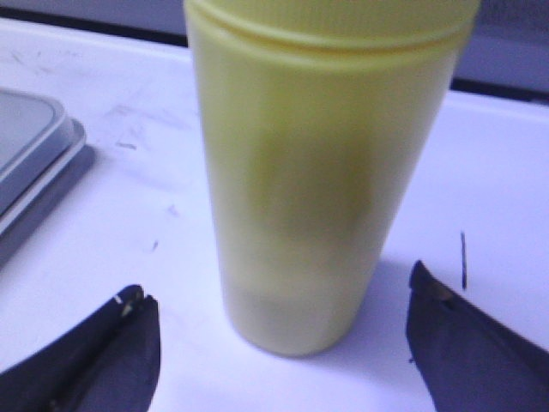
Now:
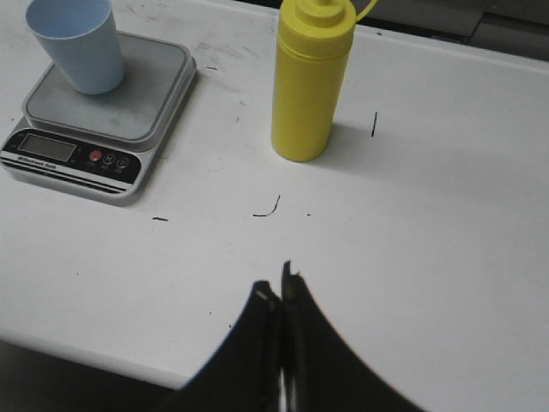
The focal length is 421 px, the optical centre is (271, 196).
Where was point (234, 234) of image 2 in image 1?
out of view
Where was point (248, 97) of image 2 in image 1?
[187, 198]
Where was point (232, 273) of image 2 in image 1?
out of view
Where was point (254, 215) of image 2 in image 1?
out of view
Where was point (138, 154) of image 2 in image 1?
out of view
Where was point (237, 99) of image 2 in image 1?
[162, 203]
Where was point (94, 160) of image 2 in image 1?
out of view
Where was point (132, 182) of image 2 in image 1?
out of view
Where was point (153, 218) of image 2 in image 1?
out of view
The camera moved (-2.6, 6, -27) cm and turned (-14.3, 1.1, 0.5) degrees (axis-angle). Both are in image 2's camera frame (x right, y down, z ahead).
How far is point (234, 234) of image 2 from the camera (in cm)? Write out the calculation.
In image 1: out of view, so can't triangulate
Depth ≈ 41.5 cm
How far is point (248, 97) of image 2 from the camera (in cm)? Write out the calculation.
In image 1: (187, 198)
Lens distortion: small
Without the rotation = (187, 198) rotated by (14.3, -1.1, -0.5) degrees = (175, 91)
Parallax in x = 175 - 248 = -73 px
Pixels from centre = 175 - 271 = -96 px
Depth = (focal length · move right - pixels from centre · move ahead) / parallax = (421 · (-2.6) - (-96) · (-27)) / (-73) = (-1094.6 - 2592) / (-73) = -3686.6 / (-73) = 50.5 cm
